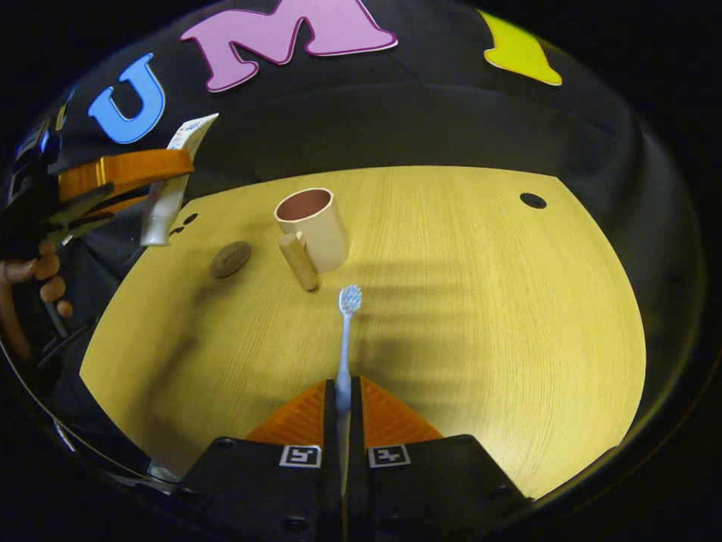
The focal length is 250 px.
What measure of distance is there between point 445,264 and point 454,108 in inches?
12.93

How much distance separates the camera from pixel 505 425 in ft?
0.496

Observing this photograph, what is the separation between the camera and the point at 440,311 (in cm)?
25.1

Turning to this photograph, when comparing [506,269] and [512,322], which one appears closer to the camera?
[512,322]

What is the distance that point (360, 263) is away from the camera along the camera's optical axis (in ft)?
1.051

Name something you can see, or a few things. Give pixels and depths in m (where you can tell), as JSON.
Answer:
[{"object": "round coaster", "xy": [229, 260], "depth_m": 0.378}, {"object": "cup", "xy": [313, 233], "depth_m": 0.271}, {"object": "toothbrush", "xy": [345, 338]}]

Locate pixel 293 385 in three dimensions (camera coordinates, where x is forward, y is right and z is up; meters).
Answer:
(0.220, -0.069, -0.137)

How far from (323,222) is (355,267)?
83 mm

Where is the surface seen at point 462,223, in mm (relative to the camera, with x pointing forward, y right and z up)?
(336, 154, 80)

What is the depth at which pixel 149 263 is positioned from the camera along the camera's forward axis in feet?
1.477

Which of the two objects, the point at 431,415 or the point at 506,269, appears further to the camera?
the point at 506,269

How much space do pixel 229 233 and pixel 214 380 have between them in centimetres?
33.5

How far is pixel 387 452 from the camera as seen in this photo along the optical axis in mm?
61

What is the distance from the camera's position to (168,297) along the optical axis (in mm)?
346

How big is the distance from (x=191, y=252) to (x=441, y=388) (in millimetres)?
529

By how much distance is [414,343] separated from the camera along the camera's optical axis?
233 millimetres

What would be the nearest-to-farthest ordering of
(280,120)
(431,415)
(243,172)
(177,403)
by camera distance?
1. (431,415)
2. (177,403)
3. (280,120)
4. (243,172)

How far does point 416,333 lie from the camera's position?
0.240 m
